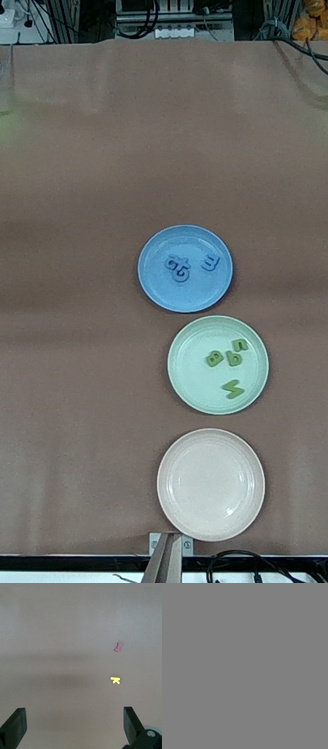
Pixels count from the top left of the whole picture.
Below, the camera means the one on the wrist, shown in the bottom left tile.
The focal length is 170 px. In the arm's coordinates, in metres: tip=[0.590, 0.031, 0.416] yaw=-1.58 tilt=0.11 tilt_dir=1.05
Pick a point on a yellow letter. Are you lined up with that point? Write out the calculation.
Yellow letter: pixel (115, 680)
Going straight down, the gripper lands at: (94, 658)
Offset right in the image ≈ 0.075 m
Offset up in the image ≈ -0.075 m
Image right, in the arm's axes = (cos(yaw), sin(yaw)) = (cos(-1.58), sin(-1.58)) = (-0.009, -1.000)
Image up, in the arm's axes = (-sin(yaw), cos(yaw)) = (1.000, -0.009)
Move = offset right · image right + offset up · image up = 0.075 · (-0.009, -1.000) + (-0.075) · (1.000, -0.009) = (-0.076, -0.074) m
New position = tip + move = (0.590, 0.031) + (-0.076, -0.074) = (0.514, -0.043) m
Distance to move = √((-0.076)² + (-0.074)²) = 0.106 m
Lined up (within 0.02 m)? 0.106 ≥ 0.02, so no
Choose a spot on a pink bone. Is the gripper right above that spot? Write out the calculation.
Pink bone: pixel (119, 647)
Going straight down, the gripper lands at: (94, 658)
Offset right in the image ≈ 0.089 m
Offset up in the image ≈ 0.041 m
Image right, in the arm's axes = (cos(yaw), sin(yaw)) = (cos(-1.58), sin(-1.58)) = (-0.009, -1.000)
Image up, in the arm's axes = (-sin(yaw), cos(yaw)) = (1.000, -0.009)
Move = offset right · image right + offset up · image up = 0.089 · (-0.009, -1.000) + 0.041 · (1.000, -0.009) = (0.040, -0.089) m
New position = tip + move = (0.590, 0.031) + (0.040, -0.089) = (0.630, -0.058) m
Distance to move = √(0.040² + (-0.089)²) = 0.098 m
Lined up (within 0.02 m)? 0.098 ≥ 0.02, so no
